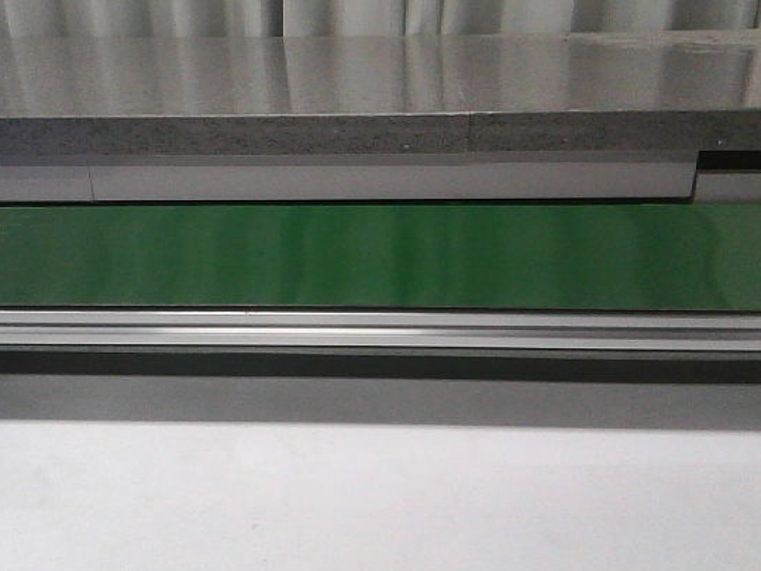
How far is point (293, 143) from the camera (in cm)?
66.1
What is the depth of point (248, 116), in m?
0.651
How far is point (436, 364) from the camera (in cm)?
42.9
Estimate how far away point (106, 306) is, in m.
0.365
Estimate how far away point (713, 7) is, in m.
1.228
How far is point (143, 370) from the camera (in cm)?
43.0
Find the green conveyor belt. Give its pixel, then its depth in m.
(737, 255), 0.398 m
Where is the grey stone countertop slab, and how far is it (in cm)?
(193, 93), 129.0 cm
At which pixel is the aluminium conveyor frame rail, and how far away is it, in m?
(465, 330), 0.360 m
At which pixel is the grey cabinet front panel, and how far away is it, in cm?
(502, 176), 67.9 cm
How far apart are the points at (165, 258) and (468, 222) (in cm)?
19.3
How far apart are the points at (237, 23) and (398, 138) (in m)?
0.775
